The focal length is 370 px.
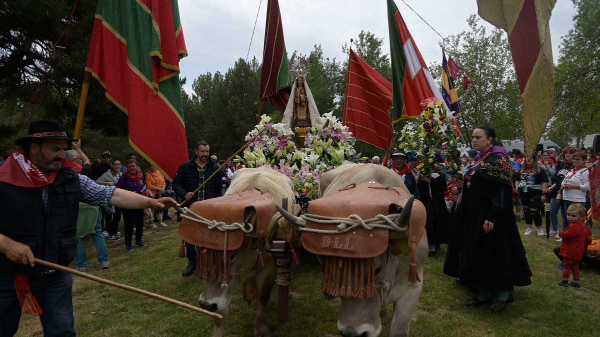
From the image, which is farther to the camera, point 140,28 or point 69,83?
point 69,83

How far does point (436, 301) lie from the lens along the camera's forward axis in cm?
520

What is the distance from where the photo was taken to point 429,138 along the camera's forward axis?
20.6ft

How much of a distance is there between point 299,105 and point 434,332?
4381 millimetres

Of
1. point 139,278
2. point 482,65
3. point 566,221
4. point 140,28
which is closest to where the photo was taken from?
point 140,28

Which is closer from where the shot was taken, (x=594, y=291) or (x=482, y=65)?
(x=594, y=291)

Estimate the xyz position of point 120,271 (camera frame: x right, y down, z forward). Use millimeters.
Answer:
(-3424, 1971, 6965)

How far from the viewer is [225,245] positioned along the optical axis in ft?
9.89

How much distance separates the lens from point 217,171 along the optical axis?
4.66m

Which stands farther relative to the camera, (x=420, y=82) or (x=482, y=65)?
(x=482, y=65)

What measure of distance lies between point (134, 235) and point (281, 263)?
862 centimetres

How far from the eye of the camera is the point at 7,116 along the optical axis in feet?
45.4

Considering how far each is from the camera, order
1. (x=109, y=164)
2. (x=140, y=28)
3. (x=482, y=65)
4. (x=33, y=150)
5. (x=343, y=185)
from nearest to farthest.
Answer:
1. (x=33, y=150)
2. (x=343, y=185)
3. (x=140, y=28)
4. (x=109, y=164)
5. (x=482, y=65)

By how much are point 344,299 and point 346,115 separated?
6.36m

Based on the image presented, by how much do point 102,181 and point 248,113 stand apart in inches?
904

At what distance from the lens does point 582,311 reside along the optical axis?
4.79 m

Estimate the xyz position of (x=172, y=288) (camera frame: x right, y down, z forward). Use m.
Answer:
(-2.09, 1.97, 6.00)

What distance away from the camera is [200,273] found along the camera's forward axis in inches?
124

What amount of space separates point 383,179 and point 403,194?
0.50 metres

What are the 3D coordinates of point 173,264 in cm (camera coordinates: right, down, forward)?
(-255, 195, 738)

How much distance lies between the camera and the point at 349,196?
2.97 metres

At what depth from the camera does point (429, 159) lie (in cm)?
654

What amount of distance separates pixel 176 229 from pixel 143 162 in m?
6.97
